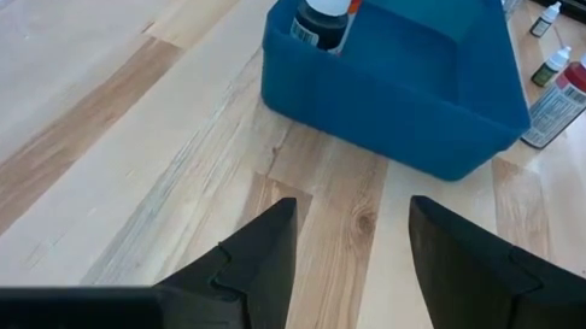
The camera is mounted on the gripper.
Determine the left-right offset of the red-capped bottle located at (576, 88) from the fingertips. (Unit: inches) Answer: right: 7.8 inches
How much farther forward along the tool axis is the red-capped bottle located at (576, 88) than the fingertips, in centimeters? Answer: 21.9 centimeters
